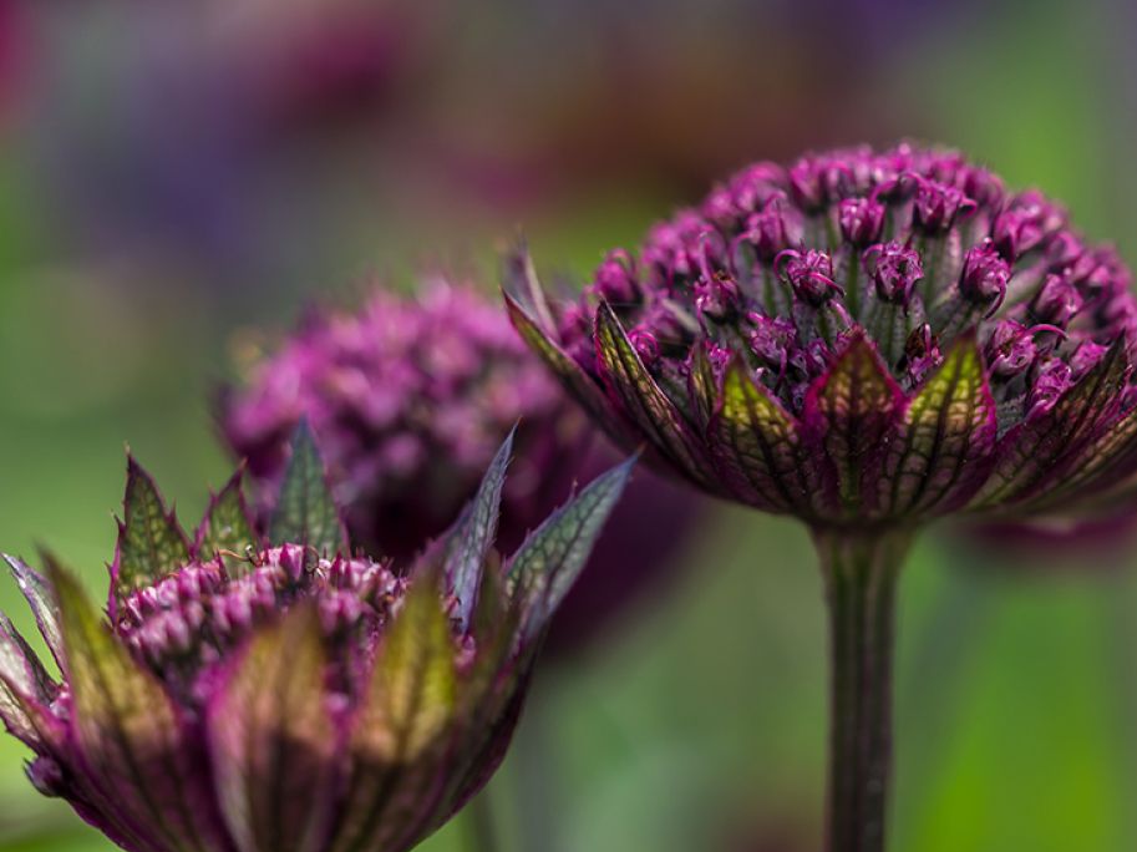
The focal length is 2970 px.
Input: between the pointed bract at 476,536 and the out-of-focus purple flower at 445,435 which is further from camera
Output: out-of-focus purple flower
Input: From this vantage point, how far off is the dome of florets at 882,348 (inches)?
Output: 4.4
